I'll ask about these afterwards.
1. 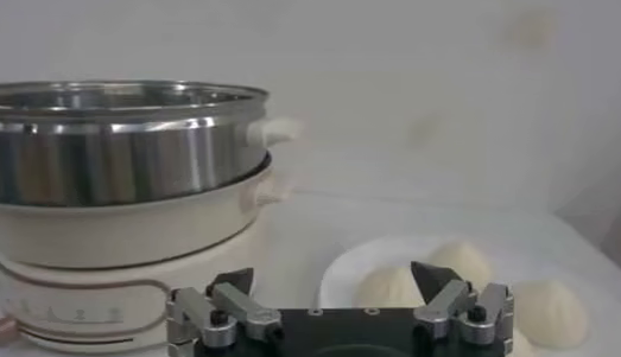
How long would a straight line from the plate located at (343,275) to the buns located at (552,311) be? 0.213 m
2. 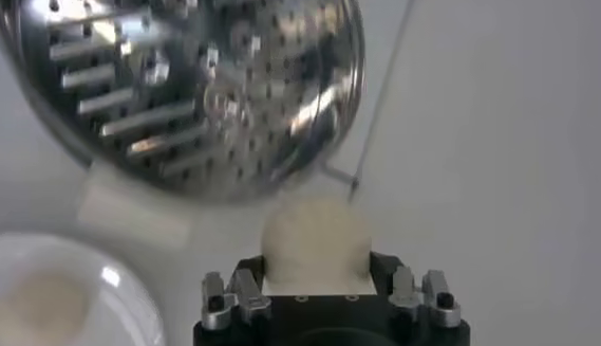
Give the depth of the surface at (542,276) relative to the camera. 0.623 m
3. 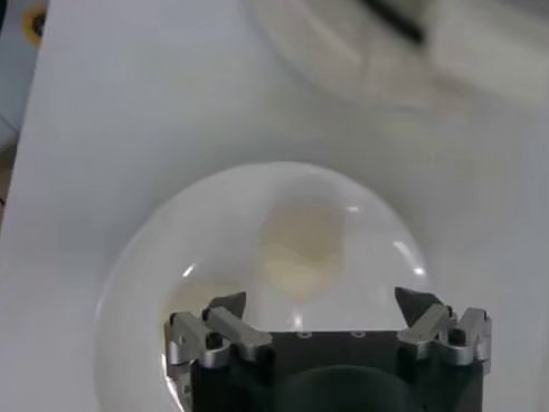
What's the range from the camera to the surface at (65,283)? 0.317 m
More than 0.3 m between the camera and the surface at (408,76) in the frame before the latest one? Yes
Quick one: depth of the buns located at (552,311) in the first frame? 0.368 m
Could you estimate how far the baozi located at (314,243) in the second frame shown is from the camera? 0.230 m
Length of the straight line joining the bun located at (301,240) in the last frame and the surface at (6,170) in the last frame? 0.784 m
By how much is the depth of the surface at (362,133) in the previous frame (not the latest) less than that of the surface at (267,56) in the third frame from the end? 0.104 m
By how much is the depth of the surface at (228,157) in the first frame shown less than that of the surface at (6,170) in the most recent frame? 0.493 m
